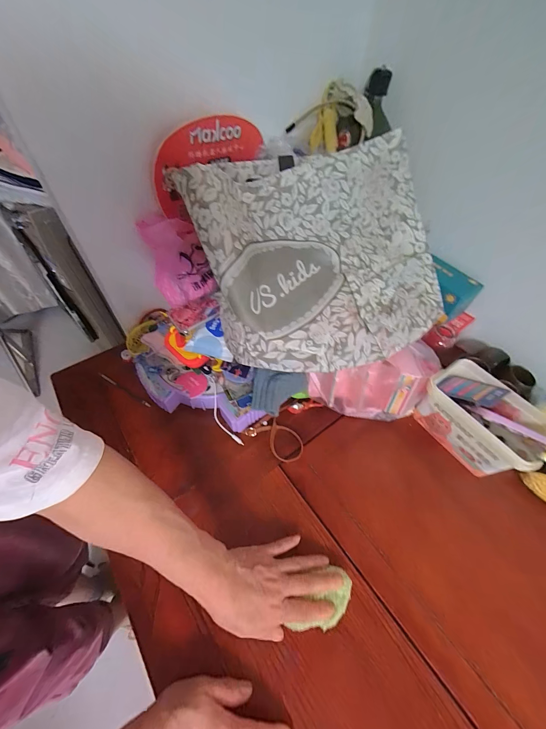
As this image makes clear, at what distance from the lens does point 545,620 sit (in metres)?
0.348

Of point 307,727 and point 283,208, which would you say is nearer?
point 307,727

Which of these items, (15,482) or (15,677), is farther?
(15,677)

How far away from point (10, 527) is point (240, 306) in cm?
46.3

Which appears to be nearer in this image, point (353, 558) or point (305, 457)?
point (353, 558)

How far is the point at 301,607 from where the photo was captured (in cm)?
32.7

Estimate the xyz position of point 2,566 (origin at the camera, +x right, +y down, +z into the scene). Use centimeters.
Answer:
(-39.6, 29.5, 40.0)

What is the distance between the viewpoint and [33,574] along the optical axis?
1.551 feet

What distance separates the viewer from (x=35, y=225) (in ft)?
2.392

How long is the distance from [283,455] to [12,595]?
0.536 m

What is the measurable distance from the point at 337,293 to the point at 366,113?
29.2 cm

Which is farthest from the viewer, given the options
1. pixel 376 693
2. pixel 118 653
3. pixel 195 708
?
pixel 118 653

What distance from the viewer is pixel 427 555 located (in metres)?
0.397

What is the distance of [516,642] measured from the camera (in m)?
0.340

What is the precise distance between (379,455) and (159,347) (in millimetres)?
443

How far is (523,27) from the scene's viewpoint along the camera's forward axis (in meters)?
0.518

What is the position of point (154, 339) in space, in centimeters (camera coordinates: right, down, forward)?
(-22.5, -4.7, 52.0)

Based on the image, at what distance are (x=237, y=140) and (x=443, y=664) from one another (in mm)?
781

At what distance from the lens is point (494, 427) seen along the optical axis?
413 millimetres

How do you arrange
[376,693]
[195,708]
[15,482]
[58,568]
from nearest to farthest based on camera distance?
1. [15,482]
2. [195,708]
3. [376,693]
4. [58,568]

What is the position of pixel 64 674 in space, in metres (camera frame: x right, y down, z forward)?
(-0.368, 0.546, 0.482)

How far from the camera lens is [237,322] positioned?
396mm

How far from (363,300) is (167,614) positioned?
484 millimetres
